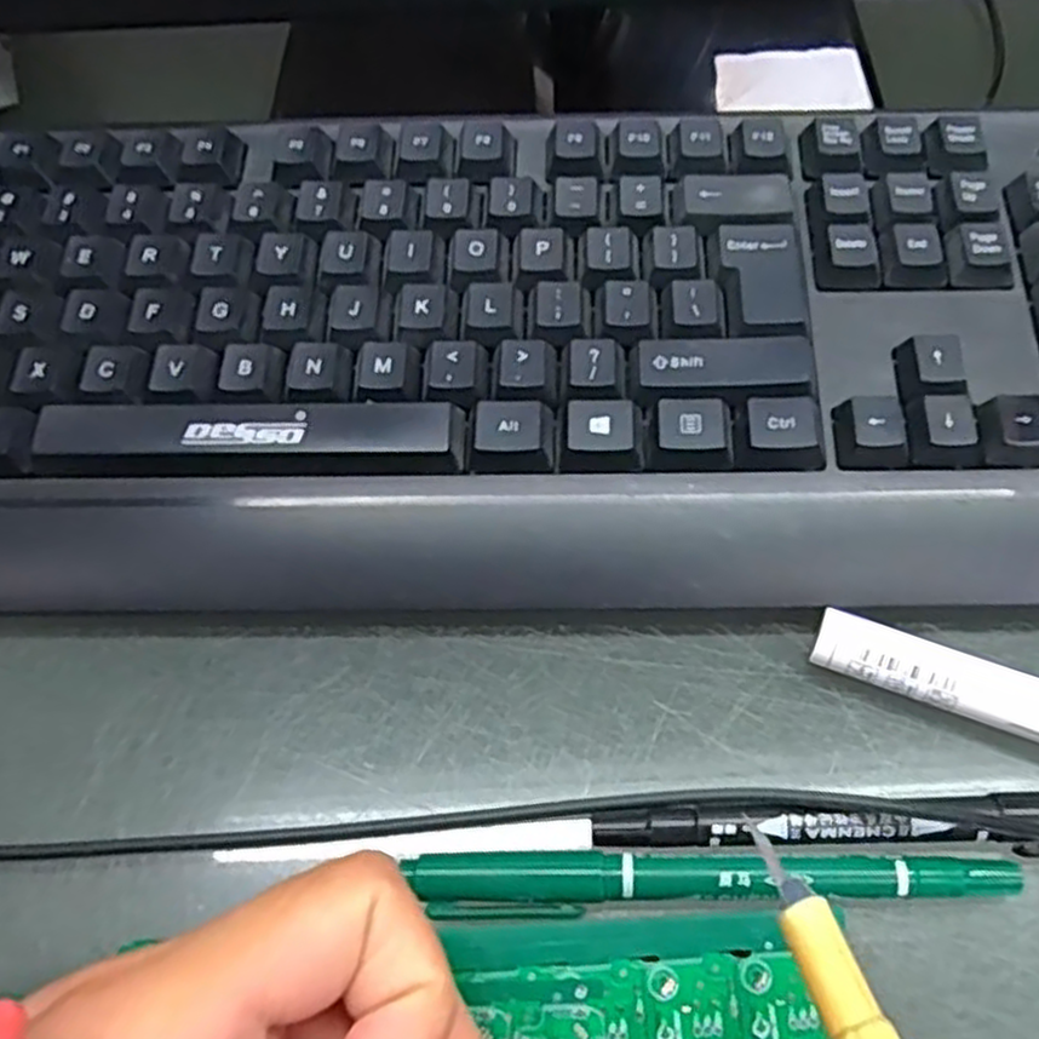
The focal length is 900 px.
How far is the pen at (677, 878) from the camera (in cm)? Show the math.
Opposite edges: (403, 874), (1025, 874)
True size parallel to the image plane ~ 14.4 cm
Size in the image = 1025 - 403 = 622 px
Depth = focal length * true size / size in the image = 900 * 14.4 / 622 = 20.8 cm
